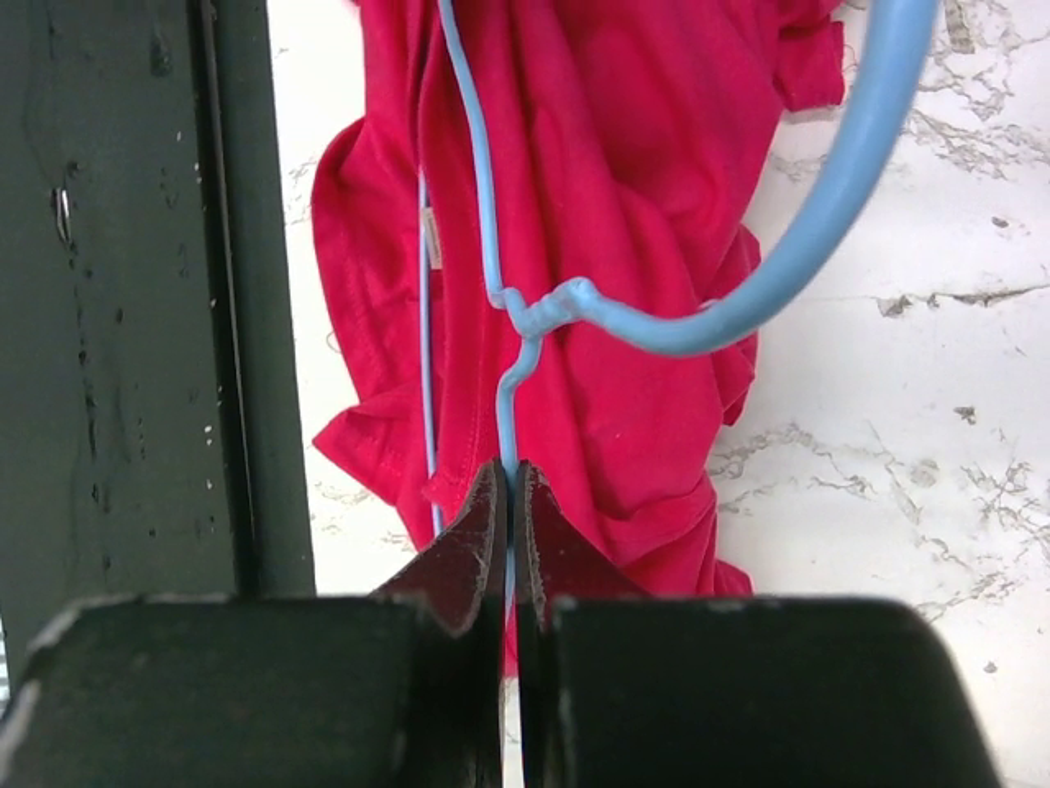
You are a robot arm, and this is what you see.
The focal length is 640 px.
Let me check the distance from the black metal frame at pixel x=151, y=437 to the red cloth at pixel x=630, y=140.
~24.7 cm
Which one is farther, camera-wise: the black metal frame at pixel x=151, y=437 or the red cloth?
the black metal frame
